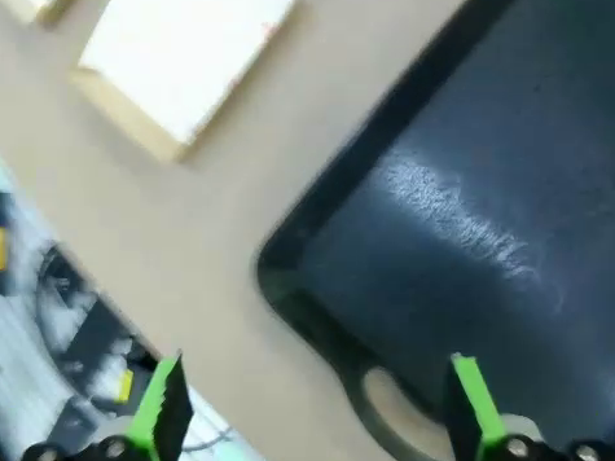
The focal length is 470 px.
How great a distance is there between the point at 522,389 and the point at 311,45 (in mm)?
267

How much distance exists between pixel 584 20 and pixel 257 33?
224 mm

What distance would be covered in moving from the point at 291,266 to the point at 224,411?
13.1cm

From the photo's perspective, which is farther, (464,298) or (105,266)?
(105,266)

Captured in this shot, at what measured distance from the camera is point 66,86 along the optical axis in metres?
0.359

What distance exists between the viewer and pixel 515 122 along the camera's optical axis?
266 mm

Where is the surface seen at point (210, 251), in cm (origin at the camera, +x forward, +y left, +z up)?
(33.2, 6.9, -1.5)

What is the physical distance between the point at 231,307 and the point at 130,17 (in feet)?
0.771

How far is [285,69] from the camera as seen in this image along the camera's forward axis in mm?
307

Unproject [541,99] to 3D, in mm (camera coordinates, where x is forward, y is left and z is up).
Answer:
(261, -146, 82)

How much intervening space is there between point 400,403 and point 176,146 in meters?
0.239

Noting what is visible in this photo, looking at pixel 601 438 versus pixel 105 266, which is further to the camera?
pixel 105 266

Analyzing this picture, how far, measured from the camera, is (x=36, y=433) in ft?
1.944

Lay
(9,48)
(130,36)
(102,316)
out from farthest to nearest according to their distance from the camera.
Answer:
(102,316) → (9,48) → (130,36)

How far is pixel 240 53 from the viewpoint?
1.030 ft

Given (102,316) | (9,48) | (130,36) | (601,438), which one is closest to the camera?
(601,438)

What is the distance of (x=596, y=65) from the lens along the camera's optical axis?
0.818 ft

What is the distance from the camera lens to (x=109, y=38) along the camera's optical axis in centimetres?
32.8

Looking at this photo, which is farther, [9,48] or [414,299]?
[9,48]

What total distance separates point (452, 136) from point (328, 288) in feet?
0.410

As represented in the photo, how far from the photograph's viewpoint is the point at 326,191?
11.29 inches

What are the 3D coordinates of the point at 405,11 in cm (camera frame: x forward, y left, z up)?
(28.4, -6.5, 14.5)

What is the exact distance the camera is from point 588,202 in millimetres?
257
